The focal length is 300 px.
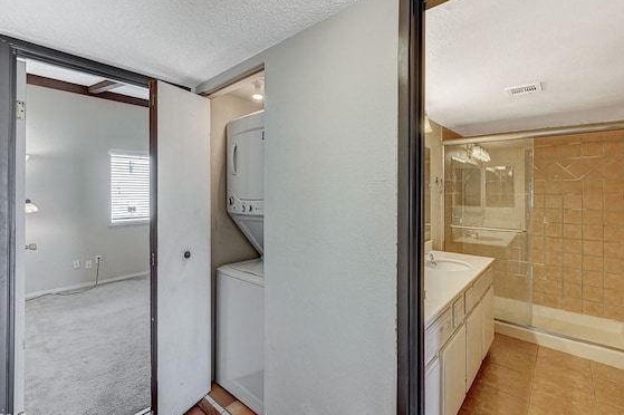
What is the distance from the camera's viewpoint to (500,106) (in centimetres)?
238

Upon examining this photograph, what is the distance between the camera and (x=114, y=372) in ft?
7.67

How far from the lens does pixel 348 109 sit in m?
1.15

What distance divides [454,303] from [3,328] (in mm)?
2204

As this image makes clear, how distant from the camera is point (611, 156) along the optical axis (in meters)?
2.86

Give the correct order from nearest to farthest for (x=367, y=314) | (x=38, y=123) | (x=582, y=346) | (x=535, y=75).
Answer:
(x=367, y=314) → (x=535, y=75) → (x=582, y=346) → (x=38, y=123)

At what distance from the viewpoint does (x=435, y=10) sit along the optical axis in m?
1.19

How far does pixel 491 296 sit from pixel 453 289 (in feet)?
3.54

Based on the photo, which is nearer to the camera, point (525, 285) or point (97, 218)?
point (525, 285)

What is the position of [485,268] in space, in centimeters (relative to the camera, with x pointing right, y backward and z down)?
(129, -221, 45)

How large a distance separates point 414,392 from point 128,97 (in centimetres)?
504

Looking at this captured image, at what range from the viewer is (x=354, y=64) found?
1.13m

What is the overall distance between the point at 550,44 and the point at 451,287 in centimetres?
136

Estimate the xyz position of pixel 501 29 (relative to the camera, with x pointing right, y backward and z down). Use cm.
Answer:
(86, -129, -80)

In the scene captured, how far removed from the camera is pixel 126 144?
444cm

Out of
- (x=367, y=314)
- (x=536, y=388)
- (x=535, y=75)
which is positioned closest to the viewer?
(x=367, y=314)

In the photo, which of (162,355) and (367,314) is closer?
(367,314)

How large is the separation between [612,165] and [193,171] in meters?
3.86

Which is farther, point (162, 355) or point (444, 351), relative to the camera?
point (162, 355)

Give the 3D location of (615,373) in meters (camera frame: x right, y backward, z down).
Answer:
(2.36, -2.30, 1.28)

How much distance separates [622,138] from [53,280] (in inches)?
258

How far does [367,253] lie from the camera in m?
1.12

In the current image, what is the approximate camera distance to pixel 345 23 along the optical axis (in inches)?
45.5
